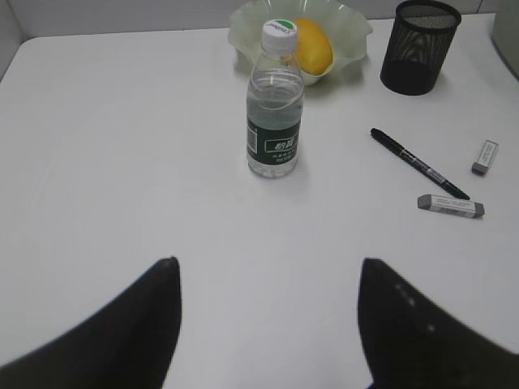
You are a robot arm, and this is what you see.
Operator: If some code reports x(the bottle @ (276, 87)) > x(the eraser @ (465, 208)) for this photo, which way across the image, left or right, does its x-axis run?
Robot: left
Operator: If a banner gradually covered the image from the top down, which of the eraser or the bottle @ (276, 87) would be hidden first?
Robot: the bottle
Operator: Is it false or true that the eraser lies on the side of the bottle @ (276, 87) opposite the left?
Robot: true
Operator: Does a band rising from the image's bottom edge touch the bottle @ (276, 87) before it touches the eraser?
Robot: no
